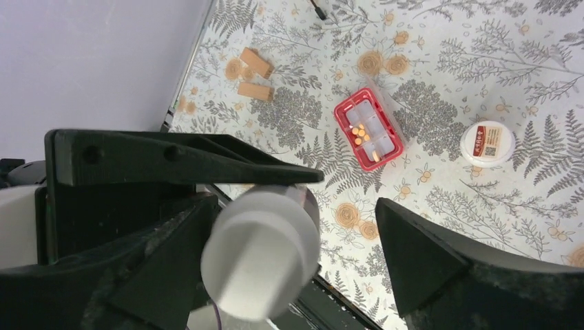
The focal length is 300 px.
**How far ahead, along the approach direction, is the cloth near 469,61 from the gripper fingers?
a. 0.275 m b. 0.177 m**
a

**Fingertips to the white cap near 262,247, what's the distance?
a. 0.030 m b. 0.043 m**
b

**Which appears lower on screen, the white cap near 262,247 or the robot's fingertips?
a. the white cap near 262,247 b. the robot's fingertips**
a

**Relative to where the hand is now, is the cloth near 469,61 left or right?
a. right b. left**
a

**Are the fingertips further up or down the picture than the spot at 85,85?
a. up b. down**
b

